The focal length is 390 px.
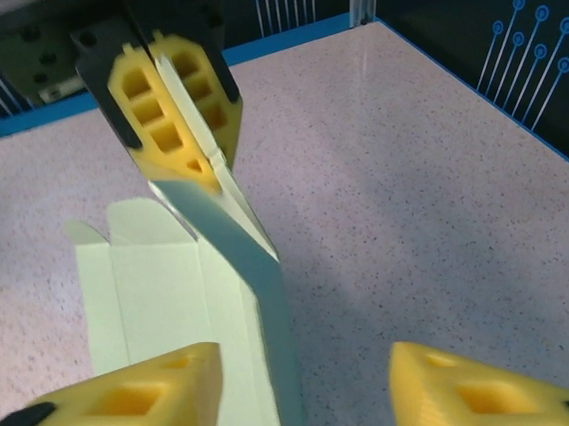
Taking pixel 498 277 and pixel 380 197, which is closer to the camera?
pixel 498 277

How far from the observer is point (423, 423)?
7.0 centimetres

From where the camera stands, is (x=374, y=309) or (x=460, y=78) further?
(x=460, y=78)

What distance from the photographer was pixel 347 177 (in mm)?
489

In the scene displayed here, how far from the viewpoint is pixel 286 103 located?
60.0 centimetres

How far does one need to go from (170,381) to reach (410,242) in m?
0.379

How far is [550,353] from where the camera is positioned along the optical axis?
32.8cm

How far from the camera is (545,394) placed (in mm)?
64

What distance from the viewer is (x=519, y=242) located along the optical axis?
401 millimetres

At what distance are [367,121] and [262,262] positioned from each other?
1.532 feet

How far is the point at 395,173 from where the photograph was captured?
19.03 inches

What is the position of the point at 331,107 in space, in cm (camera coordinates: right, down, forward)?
(7.1, -15.8, 58.2)

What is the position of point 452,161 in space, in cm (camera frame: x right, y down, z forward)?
(21.3, -6.6, 48.6)

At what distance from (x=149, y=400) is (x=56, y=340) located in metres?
0.388

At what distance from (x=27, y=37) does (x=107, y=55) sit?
28 mm

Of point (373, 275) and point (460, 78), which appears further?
point (460, 78)

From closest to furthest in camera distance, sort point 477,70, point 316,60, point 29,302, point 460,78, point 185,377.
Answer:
point 185,377 → point 29,302 → point 477,70 → point 460,78 → point 316,60

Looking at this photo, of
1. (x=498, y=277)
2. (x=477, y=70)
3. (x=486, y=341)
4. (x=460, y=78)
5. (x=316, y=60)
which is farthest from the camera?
(x=316, y=60)

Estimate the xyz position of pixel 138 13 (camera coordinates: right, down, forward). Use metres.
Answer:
(-0.056, -0.076, 0.151)

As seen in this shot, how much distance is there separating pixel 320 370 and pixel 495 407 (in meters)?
0.293

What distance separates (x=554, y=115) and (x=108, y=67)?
53.8 cm

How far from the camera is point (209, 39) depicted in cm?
16.1

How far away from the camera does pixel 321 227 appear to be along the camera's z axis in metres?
0.444
